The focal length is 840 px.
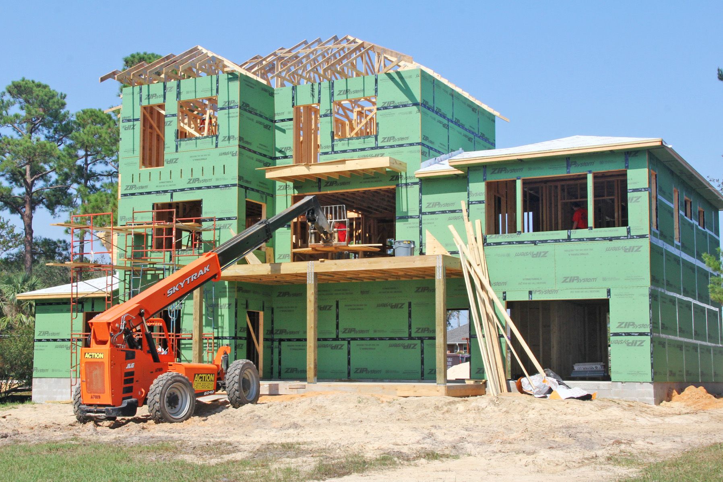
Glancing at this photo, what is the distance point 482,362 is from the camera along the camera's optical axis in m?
23.1

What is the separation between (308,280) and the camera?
23.2 metres

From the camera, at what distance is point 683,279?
83.3 feet

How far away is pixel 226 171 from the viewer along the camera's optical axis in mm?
26453

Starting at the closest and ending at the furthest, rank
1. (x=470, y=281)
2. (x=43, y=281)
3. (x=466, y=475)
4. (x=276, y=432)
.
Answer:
(x=466, y=475), (x=276, y=432), (x=470, y=281), (x=43, y=281)

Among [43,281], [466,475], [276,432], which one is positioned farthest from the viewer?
[43,281]

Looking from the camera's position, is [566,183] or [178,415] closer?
[178,415]

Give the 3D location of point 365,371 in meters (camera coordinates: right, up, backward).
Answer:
(0.13, -4.00, -25.80)

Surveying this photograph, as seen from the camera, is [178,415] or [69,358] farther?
[69,358]

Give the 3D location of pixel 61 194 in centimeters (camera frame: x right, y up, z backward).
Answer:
(-1880, 290, -5253)

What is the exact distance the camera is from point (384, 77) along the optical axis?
2650 centimetres

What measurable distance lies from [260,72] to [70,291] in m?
9.61

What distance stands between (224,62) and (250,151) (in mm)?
3386

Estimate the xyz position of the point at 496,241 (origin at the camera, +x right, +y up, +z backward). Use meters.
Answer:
(3.78, -0.02, -23.50)

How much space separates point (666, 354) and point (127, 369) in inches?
565

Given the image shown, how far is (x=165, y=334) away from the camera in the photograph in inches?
753

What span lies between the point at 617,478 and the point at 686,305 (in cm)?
1593

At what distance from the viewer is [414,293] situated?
2550 centimetres

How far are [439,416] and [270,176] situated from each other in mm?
10855

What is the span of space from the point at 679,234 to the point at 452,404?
1052 centimetres

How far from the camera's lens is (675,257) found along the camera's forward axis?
24.6 metres

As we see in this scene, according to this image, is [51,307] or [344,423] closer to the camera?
[344,423]

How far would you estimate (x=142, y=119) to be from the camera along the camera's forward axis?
27938 mm
